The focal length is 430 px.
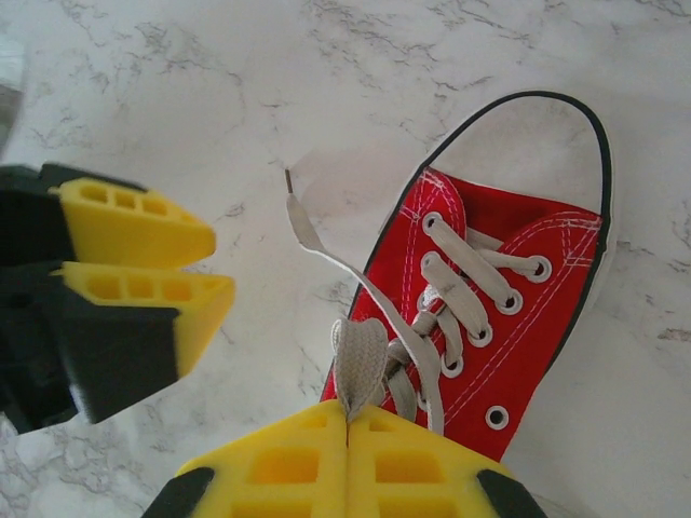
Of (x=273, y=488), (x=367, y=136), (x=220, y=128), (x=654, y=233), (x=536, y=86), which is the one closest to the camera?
(x=273, y=488)

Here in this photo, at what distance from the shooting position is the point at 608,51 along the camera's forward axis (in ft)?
0.66

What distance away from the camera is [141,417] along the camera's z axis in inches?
9.54

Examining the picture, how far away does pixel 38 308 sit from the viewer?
12.1 centimetres

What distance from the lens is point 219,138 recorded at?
27.5cm

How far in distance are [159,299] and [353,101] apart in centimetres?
16.0

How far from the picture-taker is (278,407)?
0.22 m

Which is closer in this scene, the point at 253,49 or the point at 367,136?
the point at 367,136

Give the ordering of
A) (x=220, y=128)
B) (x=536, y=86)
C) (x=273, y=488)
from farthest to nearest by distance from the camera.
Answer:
(x=220, y=128), (x=536, y=86), (x=273, y=488)

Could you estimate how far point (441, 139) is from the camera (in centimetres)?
22.0

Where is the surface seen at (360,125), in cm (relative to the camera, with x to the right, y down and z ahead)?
(0.8, -7.8, 24.0)

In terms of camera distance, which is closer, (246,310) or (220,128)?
(246,310)

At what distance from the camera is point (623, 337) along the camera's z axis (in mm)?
171

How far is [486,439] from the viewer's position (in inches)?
5.91

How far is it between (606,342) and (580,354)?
1.1 centimetres

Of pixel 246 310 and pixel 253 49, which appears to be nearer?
pixel 246 310

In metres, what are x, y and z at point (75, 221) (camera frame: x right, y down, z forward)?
(-0.104, -0.016, 0.163)

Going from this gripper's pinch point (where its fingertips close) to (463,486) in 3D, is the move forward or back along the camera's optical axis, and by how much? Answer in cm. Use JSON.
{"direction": "back", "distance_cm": 3.3}

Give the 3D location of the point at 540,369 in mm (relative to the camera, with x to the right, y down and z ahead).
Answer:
(68, 38, 148)

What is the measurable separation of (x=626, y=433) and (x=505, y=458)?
47 millimetres

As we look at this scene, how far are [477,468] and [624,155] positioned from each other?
18.0cm

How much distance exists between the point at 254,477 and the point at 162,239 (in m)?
0.14

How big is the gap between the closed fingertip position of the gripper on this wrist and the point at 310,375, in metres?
0.12

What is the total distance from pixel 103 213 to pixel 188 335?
2.51 inches

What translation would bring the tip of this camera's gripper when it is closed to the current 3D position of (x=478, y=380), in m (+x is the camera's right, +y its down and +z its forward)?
(0.047, 0.006, 0.059)

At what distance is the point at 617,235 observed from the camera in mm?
180

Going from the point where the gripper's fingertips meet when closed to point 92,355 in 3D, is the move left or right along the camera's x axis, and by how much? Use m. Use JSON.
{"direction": "left", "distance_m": 0.079}
